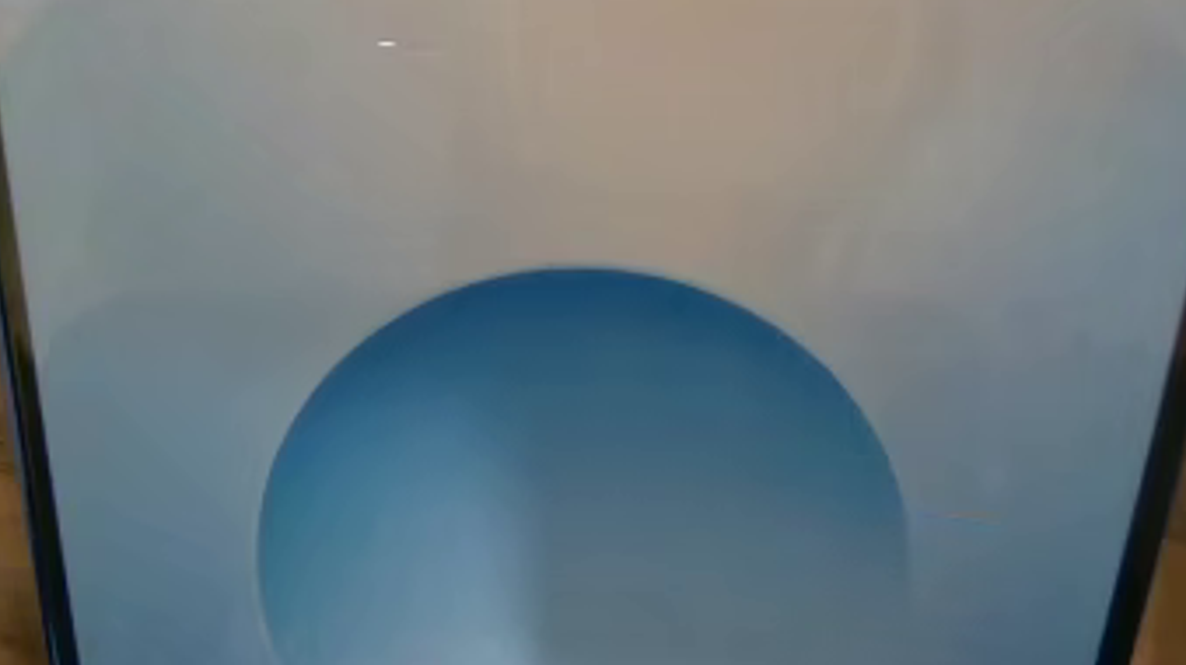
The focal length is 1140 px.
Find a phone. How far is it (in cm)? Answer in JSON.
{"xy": [610, 194], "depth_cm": 6.7}
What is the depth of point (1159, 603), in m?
0.086
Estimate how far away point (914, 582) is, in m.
0.076
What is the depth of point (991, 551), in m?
0.075
